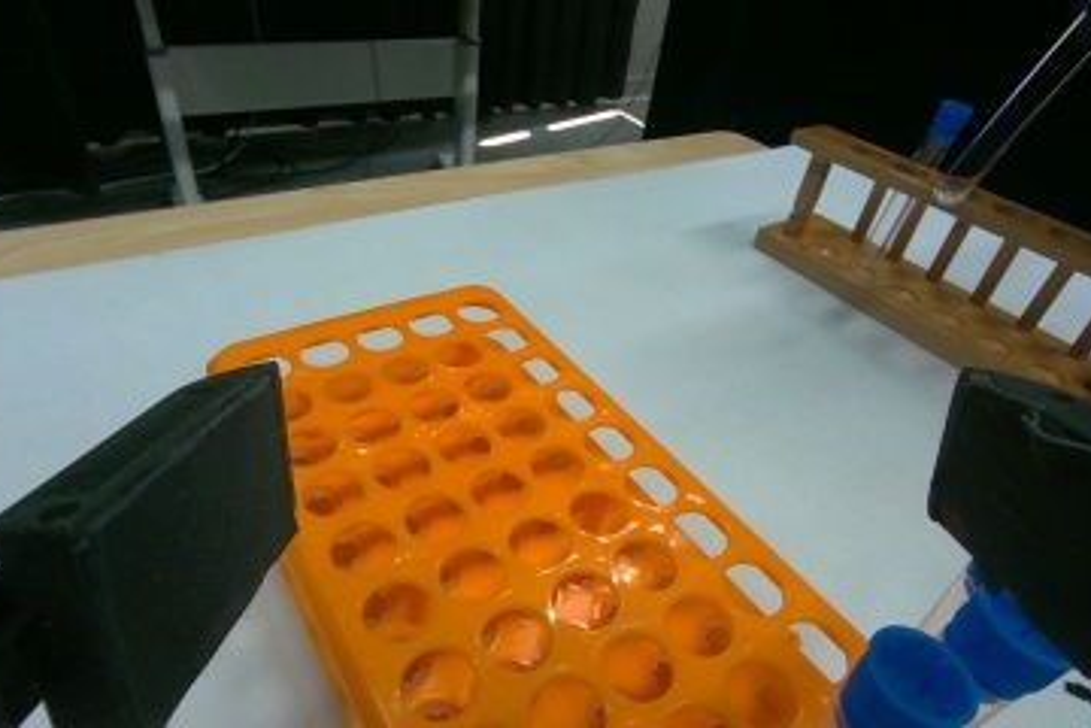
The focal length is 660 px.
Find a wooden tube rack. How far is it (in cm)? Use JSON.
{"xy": [947, 316], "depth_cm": 40.3}
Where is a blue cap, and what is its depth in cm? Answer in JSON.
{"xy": [910, 690], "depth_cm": 10.0}
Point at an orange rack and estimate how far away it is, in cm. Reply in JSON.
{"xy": [537, 583], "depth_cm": 18.3}
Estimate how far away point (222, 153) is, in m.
1.896
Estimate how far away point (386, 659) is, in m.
0.161
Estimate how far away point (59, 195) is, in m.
1.627
